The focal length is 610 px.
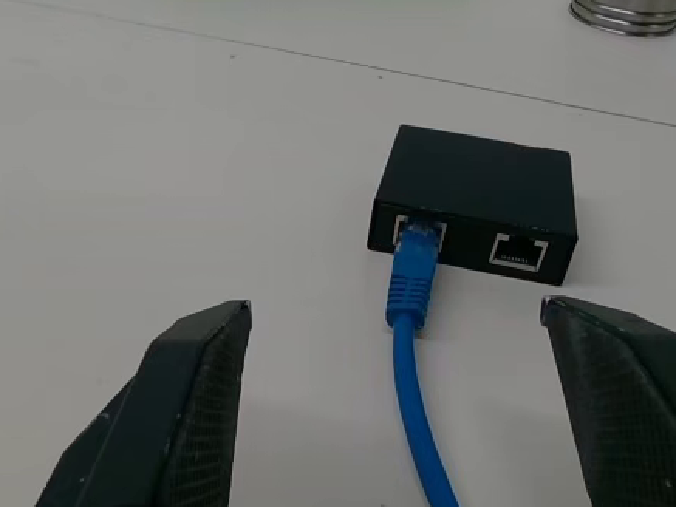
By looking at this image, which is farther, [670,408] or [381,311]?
[381,311]

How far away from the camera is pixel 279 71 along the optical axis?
0.273m

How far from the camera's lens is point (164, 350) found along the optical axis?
0.076 meters

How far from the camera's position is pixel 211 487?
0.242ft

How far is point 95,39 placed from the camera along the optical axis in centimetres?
29.0

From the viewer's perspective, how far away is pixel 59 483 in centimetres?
6.2

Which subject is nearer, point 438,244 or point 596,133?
point 438,244

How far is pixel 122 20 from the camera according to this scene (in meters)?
0.309

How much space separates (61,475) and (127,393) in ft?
0.036

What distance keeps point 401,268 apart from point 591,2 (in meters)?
0.261

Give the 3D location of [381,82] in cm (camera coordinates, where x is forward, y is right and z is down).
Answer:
(27.0, 1.9, -7.5)

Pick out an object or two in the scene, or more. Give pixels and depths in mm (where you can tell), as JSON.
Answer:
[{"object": "blue Ethernet cable", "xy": [415, 405]}, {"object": "small black box", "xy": [474, 198], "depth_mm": 174}]

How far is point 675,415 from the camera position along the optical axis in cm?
6.5

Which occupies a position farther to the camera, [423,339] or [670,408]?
[423,339]

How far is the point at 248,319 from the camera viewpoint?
10.3 cm

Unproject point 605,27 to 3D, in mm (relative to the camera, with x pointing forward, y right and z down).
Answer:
(335, 147, -124)

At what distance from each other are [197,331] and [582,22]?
0.338 metres

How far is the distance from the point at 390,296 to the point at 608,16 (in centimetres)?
26.5
